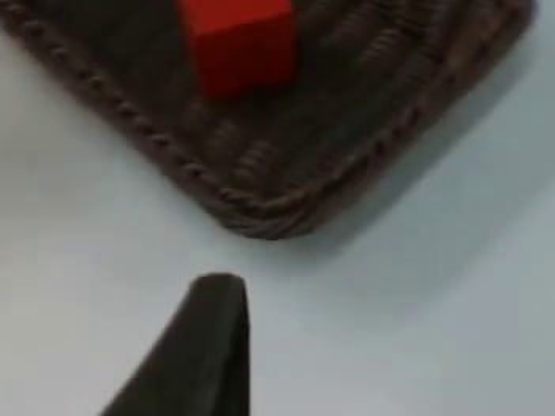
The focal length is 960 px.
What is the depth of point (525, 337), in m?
0.410
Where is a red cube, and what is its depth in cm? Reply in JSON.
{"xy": [236, 8], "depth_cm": 46.5}
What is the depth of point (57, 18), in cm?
53.9
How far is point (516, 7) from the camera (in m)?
0.448
